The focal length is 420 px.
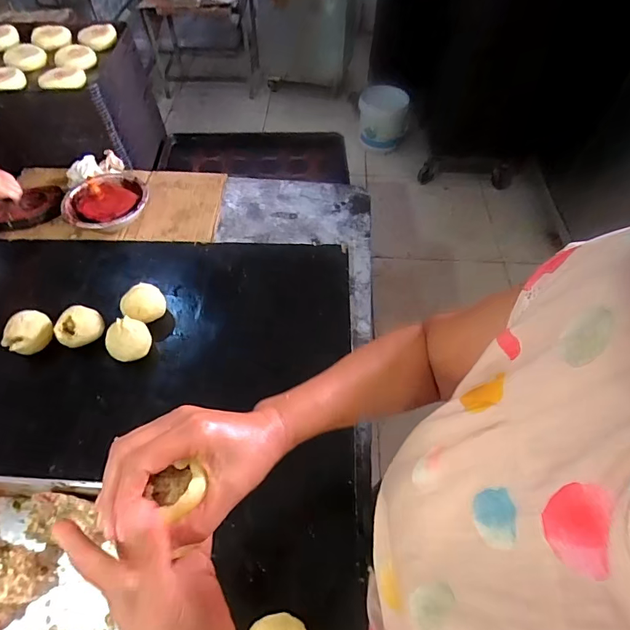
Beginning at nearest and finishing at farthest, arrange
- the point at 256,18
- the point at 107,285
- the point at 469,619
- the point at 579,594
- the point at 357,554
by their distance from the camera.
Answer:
the point at 579,594
the point at 469,619
the point at 357,554
the point at 107,285
the point at 256,18

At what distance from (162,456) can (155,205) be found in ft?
2.856

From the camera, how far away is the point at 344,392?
38.2 centimetres

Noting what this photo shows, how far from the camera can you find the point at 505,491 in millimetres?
268

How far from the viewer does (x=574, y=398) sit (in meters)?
0.237

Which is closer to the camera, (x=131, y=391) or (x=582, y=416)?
(x=582, y=416)

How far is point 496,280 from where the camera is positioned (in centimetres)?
205.7

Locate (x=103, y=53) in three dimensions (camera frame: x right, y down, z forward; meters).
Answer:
(-0.570, -0.705, 1.139)

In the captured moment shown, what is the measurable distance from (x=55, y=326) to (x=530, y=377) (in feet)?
2.486

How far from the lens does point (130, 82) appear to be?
1.228 metres

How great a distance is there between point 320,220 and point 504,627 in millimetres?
907

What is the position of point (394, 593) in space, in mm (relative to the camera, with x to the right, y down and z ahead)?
(70, 245, 372)

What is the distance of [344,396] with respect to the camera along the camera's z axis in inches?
14.97

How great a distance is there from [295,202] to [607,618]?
3.211 ft

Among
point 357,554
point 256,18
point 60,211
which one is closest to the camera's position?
point 357,554

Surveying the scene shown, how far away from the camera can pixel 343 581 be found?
0.591 meters

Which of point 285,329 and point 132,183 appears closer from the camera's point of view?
point 285,329

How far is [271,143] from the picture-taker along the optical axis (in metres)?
1.432

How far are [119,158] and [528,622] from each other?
1242 millimetres

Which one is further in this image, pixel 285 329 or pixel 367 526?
pixel 285 329

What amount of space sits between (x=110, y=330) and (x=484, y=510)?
670 mm

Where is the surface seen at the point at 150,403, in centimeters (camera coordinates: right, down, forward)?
(-30.9, 16.6, 79.3)

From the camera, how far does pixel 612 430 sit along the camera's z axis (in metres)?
0.216
